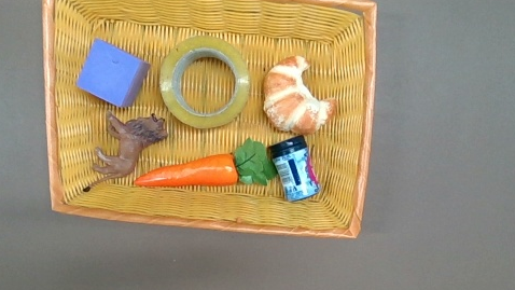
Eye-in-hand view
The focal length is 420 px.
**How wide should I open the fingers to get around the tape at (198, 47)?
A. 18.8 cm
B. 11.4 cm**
B

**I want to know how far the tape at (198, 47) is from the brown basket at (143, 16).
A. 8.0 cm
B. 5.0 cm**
A

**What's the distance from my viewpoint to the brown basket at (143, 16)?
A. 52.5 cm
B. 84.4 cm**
A

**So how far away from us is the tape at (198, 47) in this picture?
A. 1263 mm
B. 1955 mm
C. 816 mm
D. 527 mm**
D

